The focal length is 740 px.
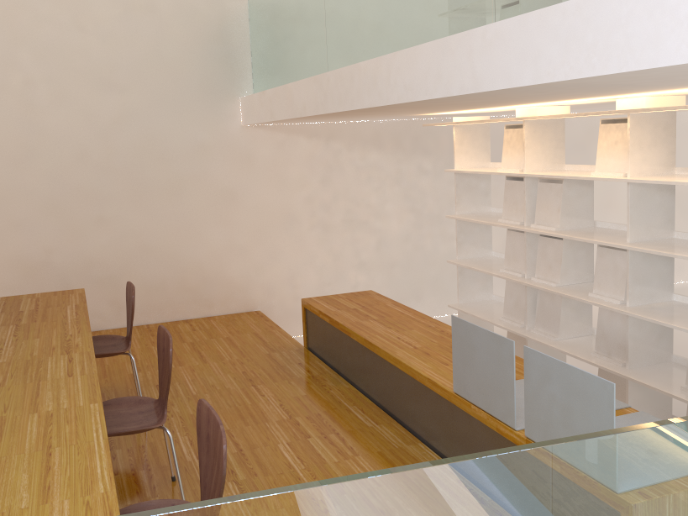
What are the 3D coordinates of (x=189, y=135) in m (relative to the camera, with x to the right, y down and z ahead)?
(-1.23, -0.97, 5.92)

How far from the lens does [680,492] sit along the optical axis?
166 centimetres

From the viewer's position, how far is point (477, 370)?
2918 mm

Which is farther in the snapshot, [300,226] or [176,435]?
[300,226]

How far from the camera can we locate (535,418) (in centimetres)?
257

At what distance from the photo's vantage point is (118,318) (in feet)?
19.4

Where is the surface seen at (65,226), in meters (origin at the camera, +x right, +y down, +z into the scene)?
(-2.12, -0.24, 5.69)

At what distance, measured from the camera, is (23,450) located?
2.06 m

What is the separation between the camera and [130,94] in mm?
5726

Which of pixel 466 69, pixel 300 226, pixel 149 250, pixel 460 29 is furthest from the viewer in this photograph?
pixel 300 226

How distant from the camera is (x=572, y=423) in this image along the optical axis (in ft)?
7.80

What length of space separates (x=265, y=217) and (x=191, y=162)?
2.48ft

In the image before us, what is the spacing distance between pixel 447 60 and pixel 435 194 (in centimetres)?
400

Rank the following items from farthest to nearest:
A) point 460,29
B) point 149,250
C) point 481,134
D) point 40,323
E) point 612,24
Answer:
point 149,250
point 481,134
point 40,323
point 460,29
point 612,24

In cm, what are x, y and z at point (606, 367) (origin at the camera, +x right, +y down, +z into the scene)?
(137, 57, 388)

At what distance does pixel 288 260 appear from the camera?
20.8 ft

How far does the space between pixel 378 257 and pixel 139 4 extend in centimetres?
287

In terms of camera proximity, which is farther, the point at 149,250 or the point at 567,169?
the point at 149,250

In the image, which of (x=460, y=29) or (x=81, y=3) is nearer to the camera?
(x=460, y=29)

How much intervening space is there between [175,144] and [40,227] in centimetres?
119

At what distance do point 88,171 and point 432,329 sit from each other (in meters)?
3.07

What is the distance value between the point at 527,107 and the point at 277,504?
370cm

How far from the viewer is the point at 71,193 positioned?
5676mm
